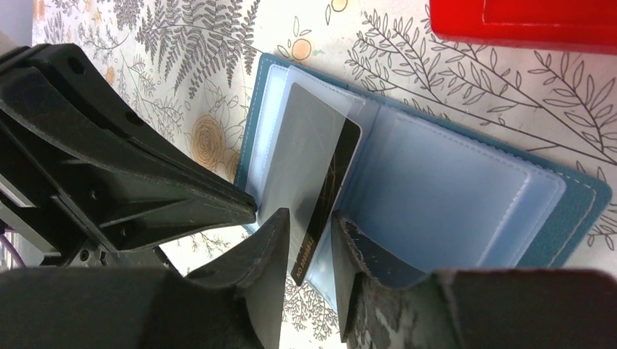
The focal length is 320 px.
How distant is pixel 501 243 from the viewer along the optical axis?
4.12 inches

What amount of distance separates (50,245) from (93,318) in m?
0.165

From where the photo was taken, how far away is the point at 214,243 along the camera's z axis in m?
0.224

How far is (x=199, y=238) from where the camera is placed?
0.234 meters

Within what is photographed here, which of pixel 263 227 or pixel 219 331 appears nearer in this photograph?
pixel 219 331

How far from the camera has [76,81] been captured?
5.50 inches

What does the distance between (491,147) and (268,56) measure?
124 millimetres

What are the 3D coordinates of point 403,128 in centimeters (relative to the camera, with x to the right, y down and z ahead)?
(3.8, -2.1, 13.2)

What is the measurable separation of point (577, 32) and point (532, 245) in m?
0.062

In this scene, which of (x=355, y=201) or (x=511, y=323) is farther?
(x=355, y=201)

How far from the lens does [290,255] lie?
0.542ft

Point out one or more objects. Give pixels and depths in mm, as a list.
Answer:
- holder (586,203): 95 mm
- card (320,167): 147 mm

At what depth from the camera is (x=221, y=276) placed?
0.071 metres

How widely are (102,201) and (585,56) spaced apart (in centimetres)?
21.2

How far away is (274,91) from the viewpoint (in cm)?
17.5

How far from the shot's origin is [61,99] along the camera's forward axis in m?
0.132

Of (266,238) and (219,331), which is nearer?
(219,331)

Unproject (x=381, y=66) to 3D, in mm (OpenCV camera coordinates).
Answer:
(31, -49, 138)
